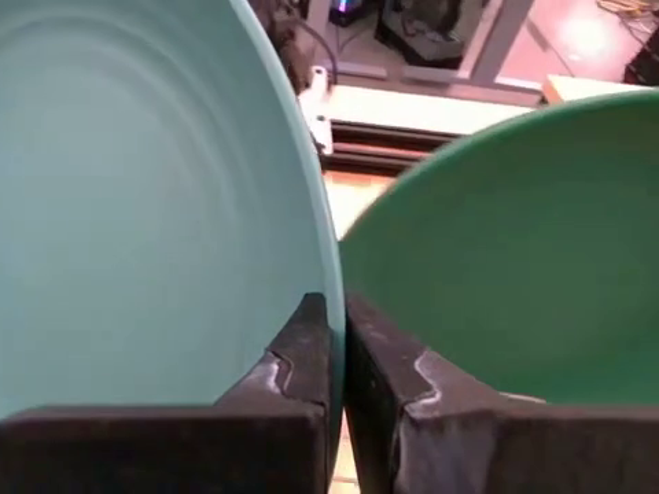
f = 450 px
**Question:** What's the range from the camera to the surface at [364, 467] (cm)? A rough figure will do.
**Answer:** Its depth is about 8 centimeters.

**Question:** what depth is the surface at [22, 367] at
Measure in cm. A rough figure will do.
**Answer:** About 15 centimeters from the camera.

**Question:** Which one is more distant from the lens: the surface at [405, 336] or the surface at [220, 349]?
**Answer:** The surface at [220, 349], by depth.

